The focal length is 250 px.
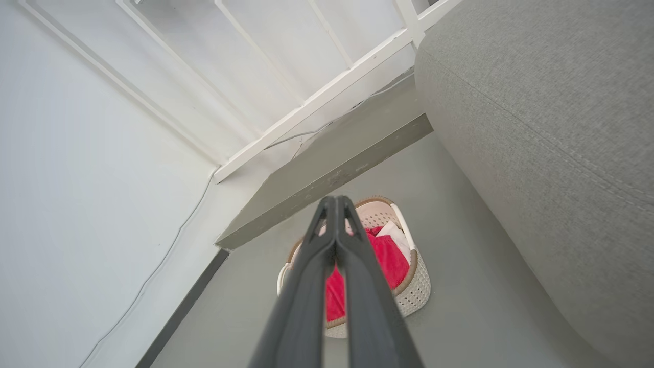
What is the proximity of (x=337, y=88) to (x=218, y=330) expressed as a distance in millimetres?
863

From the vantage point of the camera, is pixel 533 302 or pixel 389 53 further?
pixel 389 53

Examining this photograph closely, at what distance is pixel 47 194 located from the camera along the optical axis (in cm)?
68.2

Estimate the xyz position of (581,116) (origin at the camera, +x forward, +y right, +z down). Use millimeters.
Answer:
(179, 191, -50)

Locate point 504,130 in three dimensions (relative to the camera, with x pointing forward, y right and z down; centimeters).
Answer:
(24.5, 17.6, -5.2)

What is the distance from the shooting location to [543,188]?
203mm

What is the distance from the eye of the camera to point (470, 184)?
561mm

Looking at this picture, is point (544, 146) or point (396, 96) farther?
point (396, 96)

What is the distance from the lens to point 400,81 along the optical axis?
0.910 m

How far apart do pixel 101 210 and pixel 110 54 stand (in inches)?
19.03

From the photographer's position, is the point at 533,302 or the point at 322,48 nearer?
the point at 533,302

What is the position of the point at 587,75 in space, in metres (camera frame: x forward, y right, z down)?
(0.184, 0.203, -0.084)

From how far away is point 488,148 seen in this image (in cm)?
27.3

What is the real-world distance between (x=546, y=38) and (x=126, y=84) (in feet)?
3.265

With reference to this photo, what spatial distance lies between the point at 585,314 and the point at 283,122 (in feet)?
2.660

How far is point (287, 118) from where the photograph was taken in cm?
85.1

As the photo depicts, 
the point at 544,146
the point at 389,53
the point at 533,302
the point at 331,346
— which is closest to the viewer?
the point at 544,146

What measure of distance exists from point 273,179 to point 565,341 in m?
0.953

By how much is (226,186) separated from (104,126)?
43.0 centimetres

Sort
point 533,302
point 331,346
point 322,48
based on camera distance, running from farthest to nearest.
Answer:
point 322,48
point 331,346
point 533,302

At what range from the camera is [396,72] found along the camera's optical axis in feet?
3.193

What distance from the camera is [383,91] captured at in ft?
3.009

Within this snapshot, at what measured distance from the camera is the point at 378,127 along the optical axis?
0.815 meters
